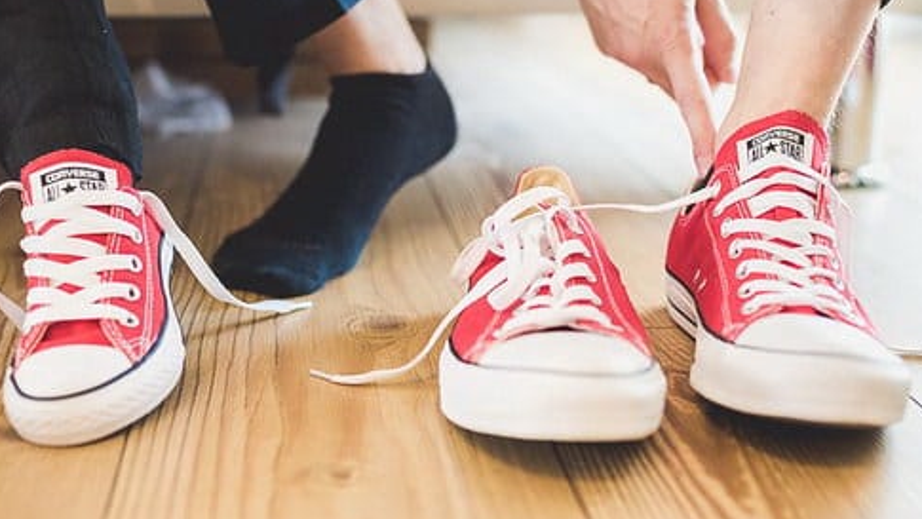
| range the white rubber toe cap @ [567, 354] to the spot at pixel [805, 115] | 18.5 cm. |
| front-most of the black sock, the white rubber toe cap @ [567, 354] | The white rubber toe cap. |
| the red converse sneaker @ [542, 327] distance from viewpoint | 67.8 cm. |
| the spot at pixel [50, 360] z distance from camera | 68.4 cm. |
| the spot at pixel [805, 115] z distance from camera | 74.4 cm. |
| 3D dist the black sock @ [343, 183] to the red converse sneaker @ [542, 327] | 30.4 cm. |
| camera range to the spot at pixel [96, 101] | 76.0 cm. |
